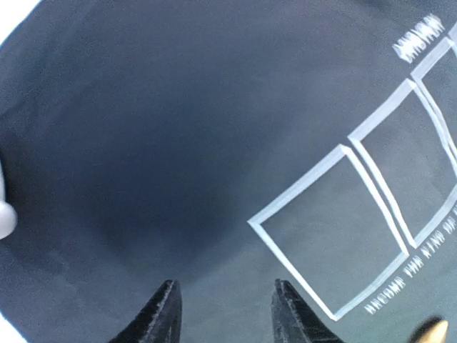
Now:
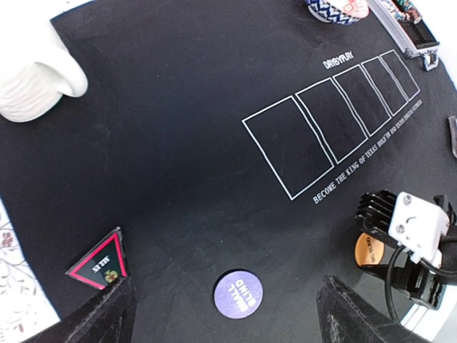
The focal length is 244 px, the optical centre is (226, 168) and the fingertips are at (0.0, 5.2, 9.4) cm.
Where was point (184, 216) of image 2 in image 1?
out of view
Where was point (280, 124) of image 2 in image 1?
[322, 212]
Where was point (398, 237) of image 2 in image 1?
out of view
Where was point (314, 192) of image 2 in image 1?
[368, 299]
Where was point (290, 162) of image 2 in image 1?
[332, 268]
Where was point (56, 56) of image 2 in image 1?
out of view
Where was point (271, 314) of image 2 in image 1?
out of view
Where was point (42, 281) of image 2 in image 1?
out of view
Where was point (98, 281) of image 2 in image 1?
out of view
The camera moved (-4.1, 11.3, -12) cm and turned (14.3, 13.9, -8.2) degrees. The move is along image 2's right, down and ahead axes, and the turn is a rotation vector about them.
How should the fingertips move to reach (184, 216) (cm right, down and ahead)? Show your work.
In image 1: out of view, so can't triangulate
Depth ≈ 21.3 cm
Right of the camera = (x - centre x) · depth / focal length = (184 - 226) · 21.3 / 244 = -3.7 cm
Down from the camera = (y - centre y) · depth / focal length = (216 - 168) · 21.3 / 244 = 4.2 cm
Offset = (right, down, depth) - fingertips = (-3.7, 4.2, 21.3) - (0.0, 5.2, 9.4) = (-3.7, -1.0, 11.9) cm
Between the fingers? no
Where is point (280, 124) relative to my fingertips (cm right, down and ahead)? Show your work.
In image 1: (322, 212)
Lens distortion: small
Without the rotation = (322, 212) rotated by (-14.3, -13.9, 8.2) degrees = (252, 284)
Parallax in y = 284 - 124 = 160 px
Pixels from centre = 284 - 168 = 116 px
Depth = (focal length · move down - pixels from centre · move ahead) / parallax = (244 · 11.3 - 116 · (-12)) / 160 = (2757.2 - (-1392)) / 160 = 4149.2 / 160 = 25.9 cm
Right of the camera ≈ 6.0 cm
Down from the camera ≈ -4.8 cm
Offset = (right, down, depth) - fingertips = (6.0, -4.8, 25.9) - (0.0, 5.2, 9.4) = (6.0, -10.0, 16.5) cm
Between the fingers? no
